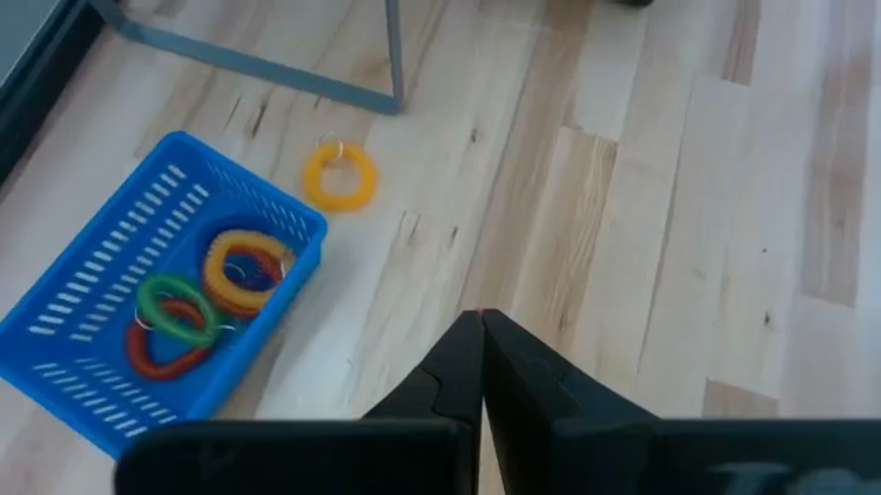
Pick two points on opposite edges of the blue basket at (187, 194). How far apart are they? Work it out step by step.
True span ≈ 15.1 cm
Opposite edges: (68, 423), (251, 174)
Span in the image = √((251 - 68)² + (423 - 174)²) = 309 px
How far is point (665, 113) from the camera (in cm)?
33.0
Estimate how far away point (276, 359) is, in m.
0.279
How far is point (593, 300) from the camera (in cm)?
29.2
